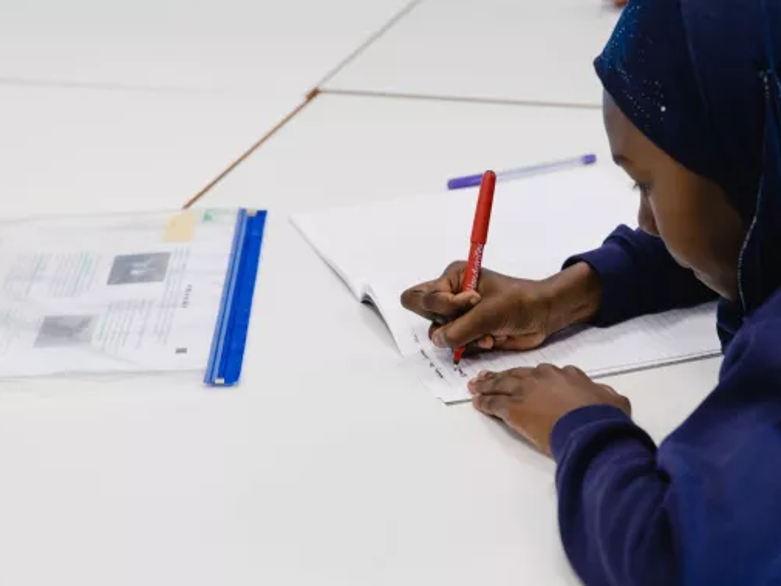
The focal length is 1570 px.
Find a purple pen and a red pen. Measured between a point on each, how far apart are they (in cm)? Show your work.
Purple pen: at (523, 172), depth ≈ 132.5 cm
Red pen: at (478, 240), depth ≈ 110.2 cm
Gap in the image plane ≈ 8.0 cm
Depth gap = 132.5 − 110.2 = 22.3 cm
Straight-line distance = √(gap in the image plane² + depth gap²) = √(8.0² + 22.3²) = 23.7 cm
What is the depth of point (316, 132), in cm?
143.2
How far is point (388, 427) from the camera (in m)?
1.01
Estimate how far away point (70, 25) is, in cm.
175.3
